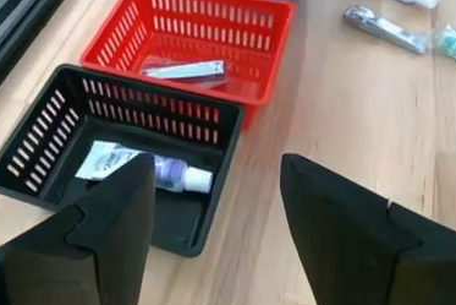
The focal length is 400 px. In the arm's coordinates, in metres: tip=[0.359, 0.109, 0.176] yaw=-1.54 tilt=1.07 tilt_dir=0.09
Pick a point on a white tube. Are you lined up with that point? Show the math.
White tube: pixel (170, 174)
Going straight down, the gripper lands: below the image
Offset right in the image ≈ -0.036 m
Offset up in the image ≈ 0.092 m
Image right, in the arm's axes = (cos(yaw), sin(yaw)) = (cos(-1.54), sin(-1.54)) = (0.031, -1.000)
Image up, in the arm's axes = (-sin(yaw), cos(yaw)) = (1.000, 0.031)
Move = offset right × image right + offset up × image up = -0.036 × (0.031, -1.000) + 0.092 × (1.000, 0.031) = (0.091, 0.039) m
Goal = tip + move = (0.359, 0.109) + (0.091, 0.039) = (0.450, 0.148) m
Length of the move = √(0.091² + 0.039²) = 0.099 m
Lined up (within 0.02 m)? 0.099 ≥ 0.02, so no
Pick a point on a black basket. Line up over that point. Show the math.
Black basket: pixel (110, 157)
Going straight down, the gripper lands: below the image
Offset right in the image ≈ -0.084 m
Offset up in the image ≈ 0.112 m
Image right, in the arm's axes = (cos(yaw), sin(yaw)) = (cos(-1.54), sin(-1.54)) = (0.031, -1.000)
Image up, in the arm's axes = (-sin(yaw), cos(yaw)) = (1.000, 0.031)
Move = offset right × image right + offset up × image up = -0.084 × (0.031, -1.000) + 0.112 × (1.000, 0.031) = (0.109, 0.087) m
Goal = tip + move = (0.359, 0.109) + (0.109, 0.087) = (0.468, 0.196) m
Length of the move = √(0.109² + 0.087²) = 0.139 m
Lined up before the move (within 0.02 m)? 0.139 ≥ 0.02, so no
